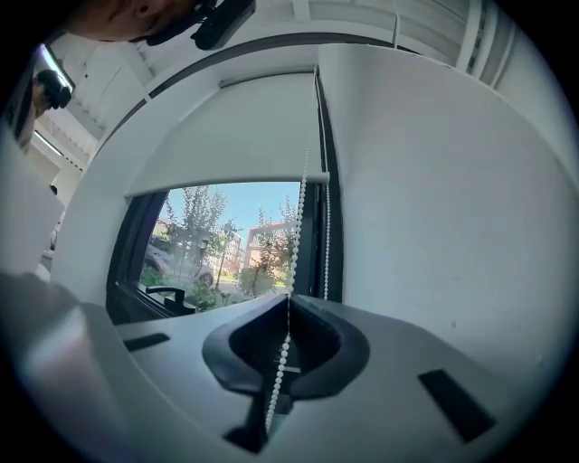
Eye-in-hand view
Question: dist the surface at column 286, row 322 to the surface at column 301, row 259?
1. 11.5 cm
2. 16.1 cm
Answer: 2

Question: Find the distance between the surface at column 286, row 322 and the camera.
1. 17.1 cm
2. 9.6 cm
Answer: 2

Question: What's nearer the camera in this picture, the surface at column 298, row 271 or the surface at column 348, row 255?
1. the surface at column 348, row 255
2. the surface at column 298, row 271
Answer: 1

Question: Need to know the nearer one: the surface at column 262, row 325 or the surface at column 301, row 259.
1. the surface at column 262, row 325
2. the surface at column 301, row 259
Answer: 1

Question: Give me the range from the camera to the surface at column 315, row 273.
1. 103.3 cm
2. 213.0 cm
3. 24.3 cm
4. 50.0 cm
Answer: 3

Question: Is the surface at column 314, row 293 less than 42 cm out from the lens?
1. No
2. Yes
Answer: 2

